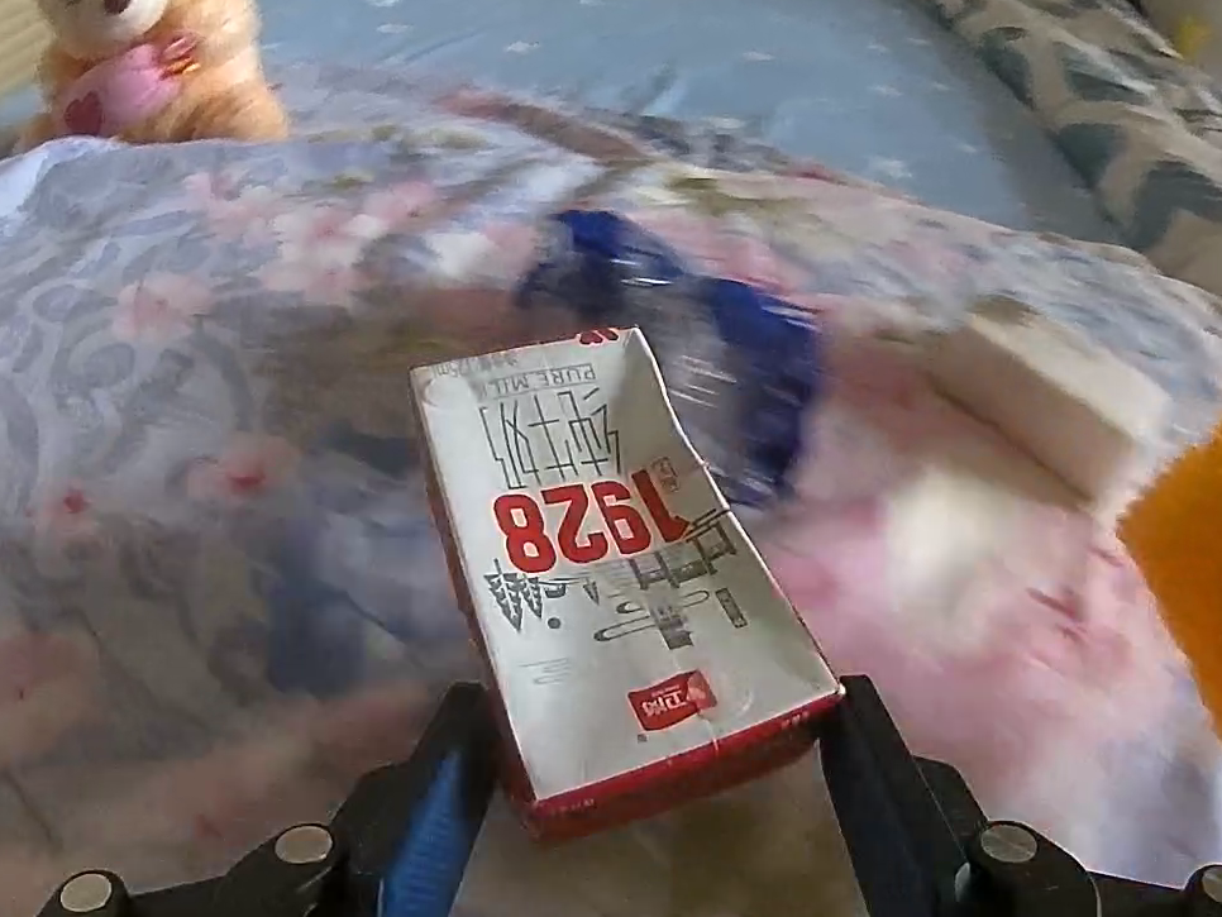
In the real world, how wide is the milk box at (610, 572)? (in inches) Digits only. 1.8
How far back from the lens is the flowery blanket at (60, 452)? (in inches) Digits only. 7.2
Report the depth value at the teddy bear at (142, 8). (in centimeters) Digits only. 28.0
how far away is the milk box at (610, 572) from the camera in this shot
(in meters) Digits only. 0.116
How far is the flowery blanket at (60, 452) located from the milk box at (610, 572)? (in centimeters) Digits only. 18.5
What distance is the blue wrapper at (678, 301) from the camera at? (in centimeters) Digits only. 19.4
